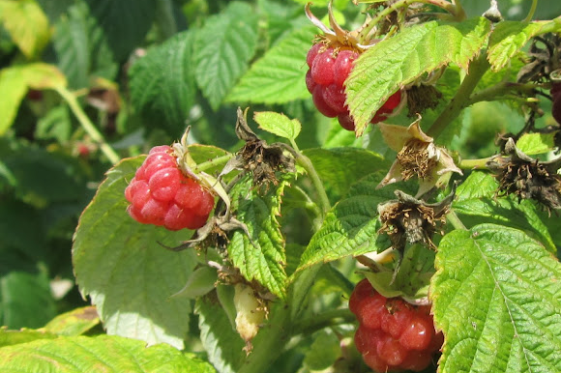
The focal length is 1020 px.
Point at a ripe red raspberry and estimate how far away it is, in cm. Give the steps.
Location: (393, 331)
Opposite edges: (350, 296), (429, 362)
Size in pixels = sqrt((429 - 350)^2 + (362 - 296)^2) = 103 px
Actual size ≈ 2.1 cm
Depth = focal length * actual size / size in pixels = 1020 * 2.1 / 103 = 20.8 cm
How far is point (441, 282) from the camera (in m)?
0.187
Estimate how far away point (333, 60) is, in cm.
20.3
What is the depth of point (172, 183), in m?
0.205
